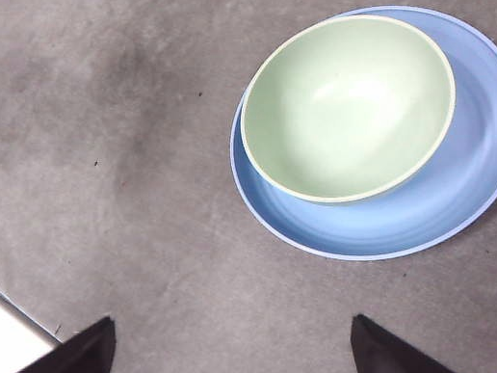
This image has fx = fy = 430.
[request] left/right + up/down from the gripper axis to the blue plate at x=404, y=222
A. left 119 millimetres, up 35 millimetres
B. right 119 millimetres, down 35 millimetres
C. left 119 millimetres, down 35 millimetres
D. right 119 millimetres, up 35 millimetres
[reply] B
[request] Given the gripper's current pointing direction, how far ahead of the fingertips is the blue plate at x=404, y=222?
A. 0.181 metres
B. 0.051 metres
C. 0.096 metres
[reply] A
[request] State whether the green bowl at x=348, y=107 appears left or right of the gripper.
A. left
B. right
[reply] B
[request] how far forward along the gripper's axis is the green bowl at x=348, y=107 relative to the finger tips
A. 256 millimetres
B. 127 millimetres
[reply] A
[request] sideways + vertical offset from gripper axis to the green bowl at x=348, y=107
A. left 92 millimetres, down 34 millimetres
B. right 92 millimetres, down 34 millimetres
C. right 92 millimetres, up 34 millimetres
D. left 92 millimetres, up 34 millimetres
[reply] C
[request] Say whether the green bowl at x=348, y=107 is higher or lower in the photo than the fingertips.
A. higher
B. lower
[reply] A
